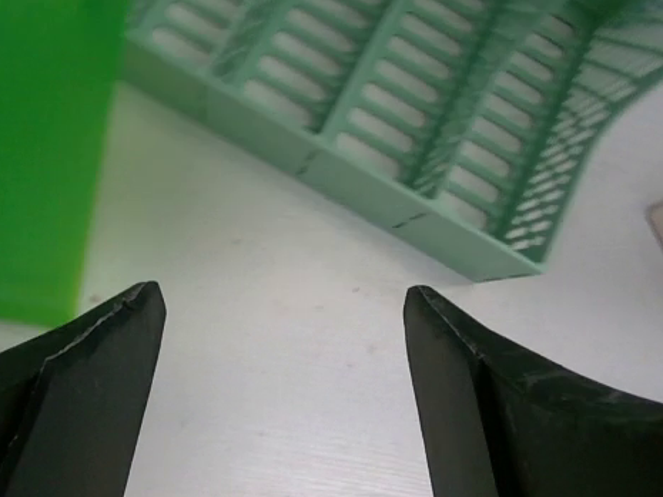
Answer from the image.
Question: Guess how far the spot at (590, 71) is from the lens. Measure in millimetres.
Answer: roughly 435 mm

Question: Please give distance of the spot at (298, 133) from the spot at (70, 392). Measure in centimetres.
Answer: roughly 26.1 cm

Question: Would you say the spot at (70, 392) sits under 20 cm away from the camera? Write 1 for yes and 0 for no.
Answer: 1

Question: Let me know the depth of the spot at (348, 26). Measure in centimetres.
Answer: roughly 44.1 cm

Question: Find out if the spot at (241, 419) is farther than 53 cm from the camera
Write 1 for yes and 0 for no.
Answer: 0

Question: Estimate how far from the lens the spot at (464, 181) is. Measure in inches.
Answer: roughly 17.7 in

